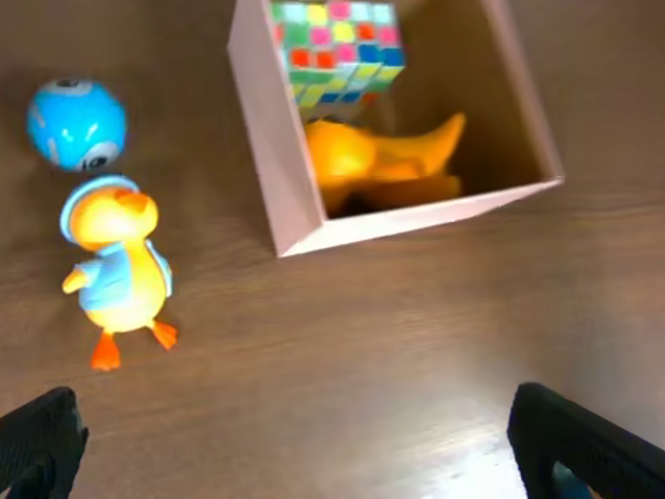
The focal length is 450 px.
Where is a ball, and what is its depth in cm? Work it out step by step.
Position in the image: (75, 112)
Edges: (77, 79), (77, 171)
Span in the image = 171 − 79 = 92 px
Physical span ≈ 5.8 cm
Distance from the camera = focal length × physical span / span in the image = 450 × 5.8 / 92 = 28.4 cm
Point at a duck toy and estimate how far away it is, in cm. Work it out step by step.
Position in the image: (122, 282)
Edges: (94, 179), (127, 329)
Span in the image = √((127 − 94)² + (329 − 179)²) = 154 px
Physical span ≈ 9.6 cm
Distance from the camera = focal length × physical span / span in the image = 450 × 9.6 / 154 = 28.1 cm
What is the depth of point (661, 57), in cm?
53.4
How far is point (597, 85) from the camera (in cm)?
49.4
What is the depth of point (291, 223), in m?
0.312
